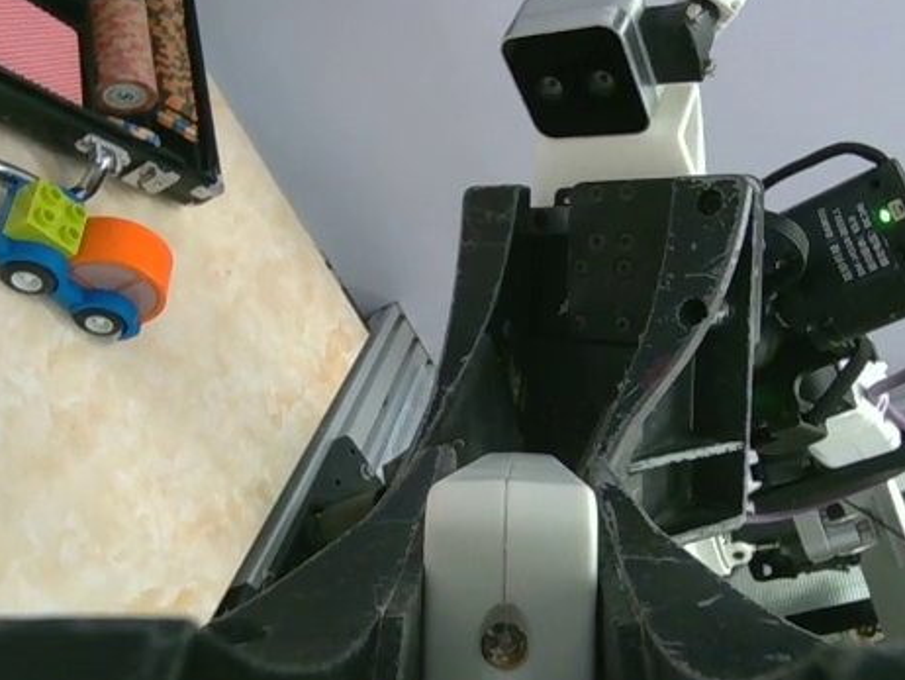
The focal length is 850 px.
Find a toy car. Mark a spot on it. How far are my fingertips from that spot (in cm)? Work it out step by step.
Where the fingertips would meet: pixel (511, 475), depth ≈ 14.9 cm
Toy car: pixel (91, 261), depth ≈ 46.5 cm
Ahead = object depth - fingertip depth = 46.5 - 14.9 = 31.6 cm
Right of the fingertips ≈ -23.2 cm
Down from the fingertips ≈ -7.6 cm
Distance = √(ahead² + right² + down²) = √(31.6² + (-23.2)² + (-7.6)²) = 39.9 cm
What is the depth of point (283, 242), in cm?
72.5
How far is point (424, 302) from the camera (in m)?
0.879
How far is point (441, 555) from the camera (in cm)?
9.4
